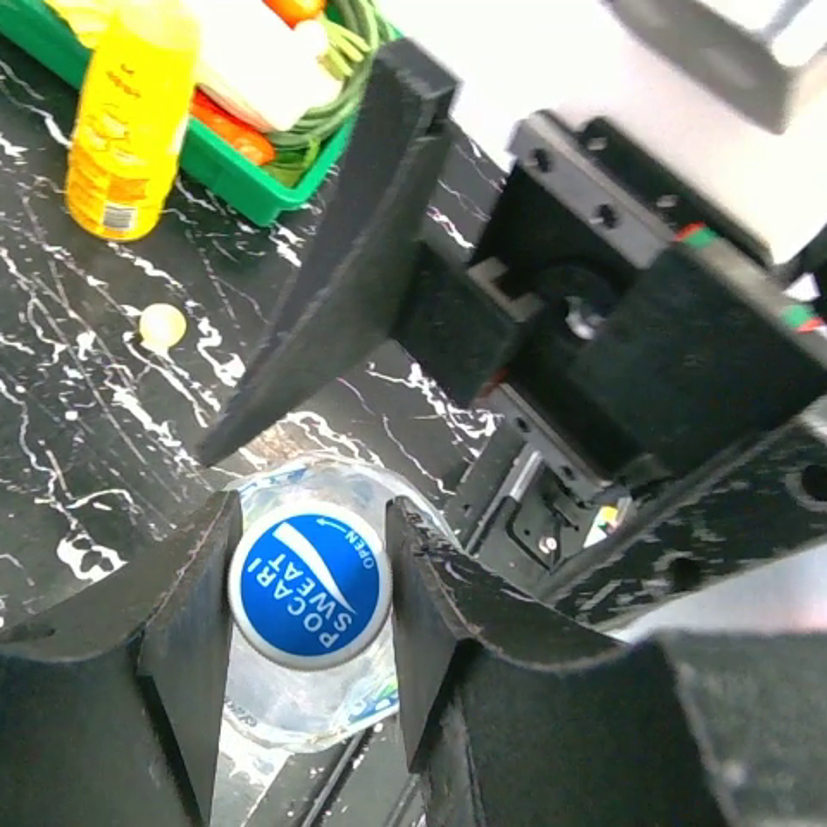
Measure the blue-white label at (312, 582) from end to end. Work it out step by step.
Actual size ≈ 2.4 cm
Opposite edges: (260, 635), (360, 535)
Size in the image = √((360 - 260)² + (635 - 535)²) = 141 px
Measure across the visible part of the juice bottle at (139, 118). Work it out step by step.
Actual size ≈ 6.3 cm
Opposite edges: (80, 106), (185, 128)
Size in the image = √((185 - 80)² + (128 - 106)²) = 107 px
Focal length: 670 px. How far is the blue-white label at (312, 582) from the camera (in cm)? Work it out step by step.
Depth = focal length · actual size / size in the image = 670 · 2.4 / 141 = 11.4 cm
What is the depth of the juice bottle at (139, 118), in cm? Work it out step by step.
Depth = focal length · actual size / size in the image = 670 · 6.3 / 107 = 39.4 cm
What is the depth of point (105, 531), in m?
0.435
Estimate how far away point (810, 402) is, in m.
0.124
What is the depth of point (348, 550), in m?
0.119
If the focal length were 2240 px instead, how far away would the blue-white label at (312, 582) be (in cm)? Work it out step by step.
Depth = focal length · actual size / size in the image = 2240 · 2.4 / 141 = 38.1 cm
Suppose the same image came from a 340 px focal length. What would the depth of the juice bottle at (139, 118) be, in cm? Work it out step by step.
Depth = focal length · actual size / size in the image = 340 · 6.3 / 107 = 20.0 cm
